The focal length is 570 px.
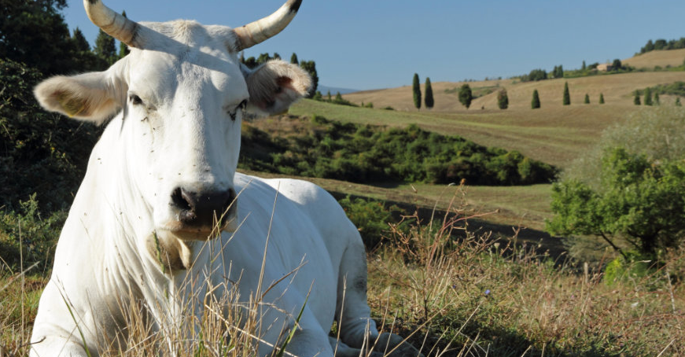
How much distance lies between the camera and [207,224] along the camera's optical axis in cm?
220

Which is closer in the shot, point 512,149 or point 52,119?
point 52,119

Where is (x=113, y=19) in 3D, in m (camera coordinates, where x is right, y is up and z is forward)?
(-1.05, 0.73, 2.61)

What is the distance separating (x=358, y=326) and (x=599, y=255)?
960 inches

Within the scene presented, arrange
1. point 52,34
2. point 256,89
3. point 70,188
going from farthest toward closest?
point 52,34 → point 70,188 → point 256,89

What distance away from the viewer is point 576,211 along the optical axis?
2246 centimetres

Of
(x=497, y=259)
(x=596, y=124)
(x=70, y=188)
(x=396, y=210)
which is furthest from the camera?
(x=596, y=124)

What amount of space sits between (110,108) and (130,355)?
1261mm

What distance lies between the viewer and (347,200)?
16.1m

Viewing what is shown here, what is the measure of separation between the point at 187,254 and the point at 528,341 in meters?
3.20

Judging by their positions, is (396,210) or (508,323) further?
(396,210)

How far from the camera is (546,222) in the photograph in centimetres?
2524

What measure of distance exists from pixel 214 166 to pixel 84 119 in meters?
1.15

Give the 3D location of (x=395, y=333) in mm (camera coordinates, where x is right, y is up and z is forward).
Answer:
(444, -1280, 4716)

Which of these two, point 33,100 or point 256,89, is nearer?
point 256,89

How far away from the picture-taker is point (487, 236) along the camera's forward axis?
5.34 m

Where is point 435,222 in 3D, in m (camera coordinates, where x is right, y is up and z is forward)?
(2.72, -1.28, 16.59)

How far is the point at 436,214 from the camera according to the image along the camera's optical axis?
20598 millimetres

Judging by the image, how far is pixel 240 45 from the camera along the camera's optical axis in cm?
293

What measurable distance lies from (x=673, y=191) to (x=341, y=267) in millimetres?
20949

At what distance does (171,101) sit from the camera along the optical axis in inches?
98.6

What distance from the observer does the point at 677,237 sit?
2181cm

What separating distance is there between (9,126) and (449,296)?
9.30 m
